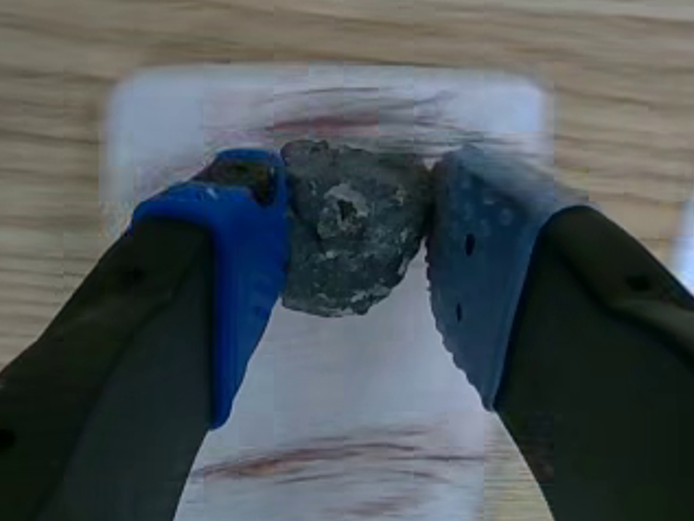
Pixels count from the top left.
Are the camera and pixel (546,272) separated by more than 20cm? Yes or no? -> No.
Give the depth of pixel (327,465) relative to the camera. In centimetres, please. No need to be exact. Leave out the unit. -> 15
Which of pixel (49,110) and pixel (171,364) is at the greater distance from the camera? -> pixel (49,110)
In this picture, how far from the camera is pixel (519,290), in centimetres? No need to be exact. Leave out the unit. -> 12
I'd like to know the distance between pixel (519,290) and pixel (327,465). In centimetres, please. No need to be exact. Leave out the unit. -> 5
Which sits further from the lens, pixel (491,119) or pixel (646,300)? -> pixel (491,119)
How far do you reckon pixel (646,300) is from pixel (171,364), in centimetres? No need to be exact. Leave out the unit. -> 6
